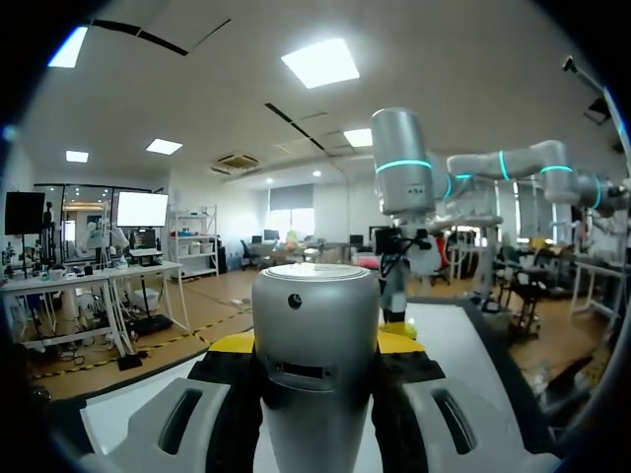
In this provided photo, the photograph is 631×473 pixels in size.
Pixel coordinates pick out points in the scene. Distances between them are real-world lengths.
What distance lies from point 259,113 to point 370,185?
3.25 metres

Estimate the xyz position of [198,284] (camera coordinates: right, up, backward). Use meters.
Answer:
(-2.495, -0.833, -3.715)

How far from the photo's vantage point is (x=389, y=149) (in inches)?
11.62

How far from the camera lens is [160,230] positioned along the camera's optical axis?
13.109 feet

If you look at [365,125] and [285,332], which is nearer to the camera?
[285,332]

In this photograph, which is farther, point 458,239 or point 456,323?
point 458,239

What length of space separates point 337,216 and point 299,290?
511.5 cm

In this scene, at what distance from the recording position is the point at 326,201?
519.6cm

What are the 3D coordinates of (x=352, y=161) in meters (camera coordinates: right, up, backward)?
(0.660, 1.702, -4.034)

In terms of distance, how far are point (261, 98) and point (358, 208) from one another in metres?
3.50

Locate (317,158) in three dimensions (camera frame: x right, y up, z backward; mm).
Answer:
(-50, 1803, -4145)

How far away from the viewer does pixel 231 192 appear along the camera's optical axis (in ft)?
17.39

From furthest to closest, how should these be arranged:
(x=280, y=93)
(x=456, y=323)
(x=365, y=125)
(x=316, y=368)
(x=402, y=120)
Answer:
(x=365, y=125) → (x=280, y=93) → (x=456, y=323) → (x=402, y=120) → (x=316, y=368)

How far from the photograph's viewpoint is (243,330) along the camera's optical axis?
2.02 metres

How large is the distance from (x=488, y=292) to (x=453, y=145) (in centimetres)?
264.6

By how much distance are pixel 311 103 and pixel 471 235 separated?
4.39m

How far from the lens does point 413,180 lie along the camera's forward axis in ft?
0.93

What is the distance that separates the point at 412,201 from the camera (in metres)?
0.29

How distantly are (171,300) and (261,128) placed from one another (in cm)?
303.1

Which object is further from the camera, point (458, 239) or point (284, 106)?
point (458, 239)

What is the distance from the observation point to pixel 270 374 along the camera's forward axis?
69 mm

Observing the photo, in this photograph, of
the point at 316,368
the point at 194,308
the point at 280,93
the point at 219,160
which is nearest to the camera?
the point at 316,368

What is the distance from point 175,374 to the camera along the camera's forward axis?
25.7 cm
